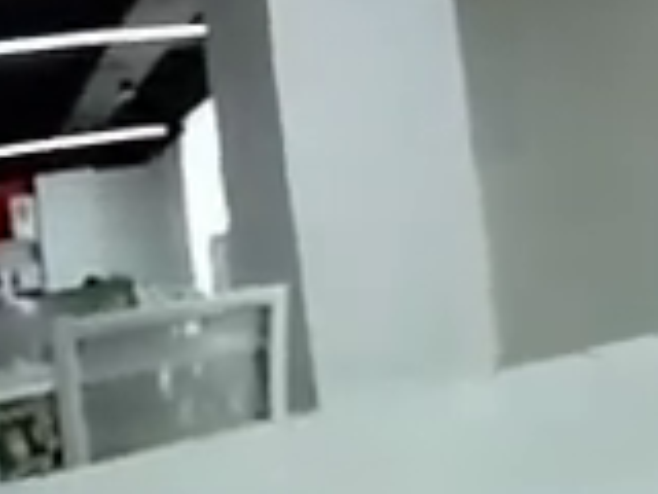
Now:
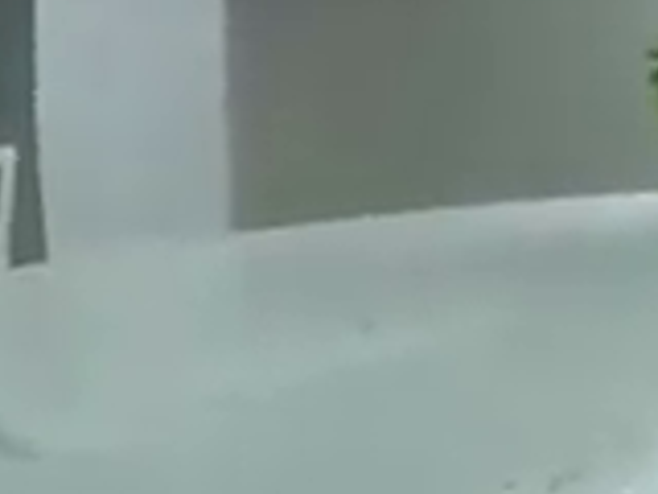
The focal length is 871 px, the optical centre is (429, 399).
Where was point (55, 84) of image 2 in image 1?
[309, 207]
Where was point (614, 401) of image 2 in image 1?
out of view
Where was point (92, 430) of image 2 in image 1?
out of view
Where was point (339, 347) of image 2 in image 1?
out of view
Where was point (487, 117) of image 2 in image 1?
out of view
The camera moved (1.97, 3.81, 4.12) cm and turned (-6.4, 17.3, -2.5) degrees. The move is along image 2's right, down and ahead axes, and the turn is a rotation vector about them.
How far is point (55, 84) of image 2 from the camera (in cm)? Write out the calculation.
In image 1: (309, 207)
Lens distortion: too large to triangulate
Depth by eye ≈ 266.8 cm
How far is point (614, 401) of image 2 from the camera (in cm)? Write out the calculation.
In image 1: out of view, so can't triangulate
Depth by eye ≈ 39.0 cm
